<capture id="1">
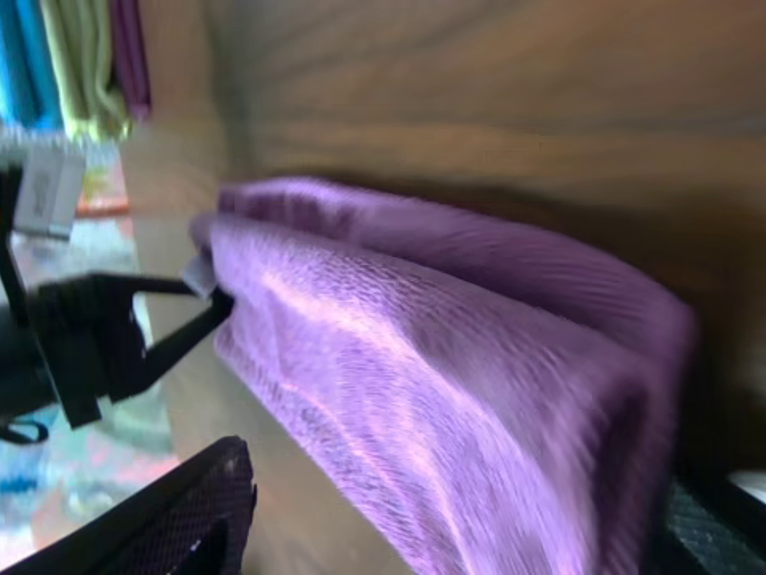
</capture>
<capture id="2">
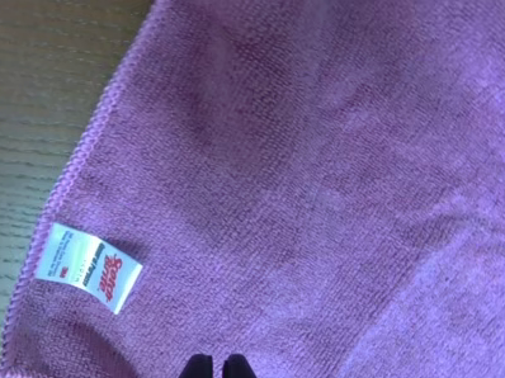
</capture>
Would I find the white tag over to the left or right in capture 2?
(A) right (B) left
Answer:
(B)
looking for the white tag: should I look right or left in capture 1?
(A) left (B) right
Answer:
(A)
